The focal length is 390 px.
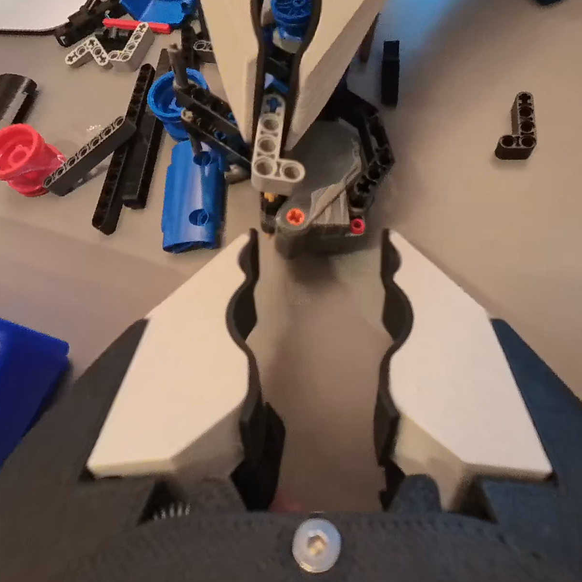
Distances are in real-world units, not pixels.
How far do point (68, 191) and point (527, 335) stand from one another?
8.90 inches

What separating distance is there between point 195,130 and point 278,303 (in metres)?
0.077

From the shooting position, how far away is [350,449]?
0.464 feet

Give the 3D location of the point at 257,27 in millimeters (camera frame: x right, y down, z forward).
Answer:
(-9, -74, 106)

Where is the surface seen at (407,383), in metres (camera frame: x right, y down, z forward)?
(0.023, 0.018, 0.075)

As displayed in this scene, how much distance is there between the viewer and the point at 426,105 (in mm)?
182

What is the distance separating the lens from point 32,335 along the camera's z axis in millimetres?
133

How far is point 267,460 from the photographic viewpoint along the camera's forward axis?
0.146 m

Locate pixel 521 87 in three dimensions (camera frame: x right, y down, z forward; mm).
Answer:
(111, -98, 173)

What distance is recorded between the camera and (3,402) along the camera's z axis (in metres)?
0.131

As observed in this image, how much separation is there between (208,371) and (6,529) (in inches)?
1.42

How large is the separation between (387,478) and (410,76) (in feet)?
0.606

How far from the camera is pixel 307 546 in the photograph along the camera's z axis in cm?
5.3

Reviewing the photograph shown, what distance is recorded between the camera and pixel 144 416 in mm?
73

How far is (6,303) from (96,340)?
0.054 meters

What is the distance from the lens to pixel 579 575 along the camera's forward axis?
4.8cm

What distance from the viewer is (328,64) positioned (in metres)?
0.111
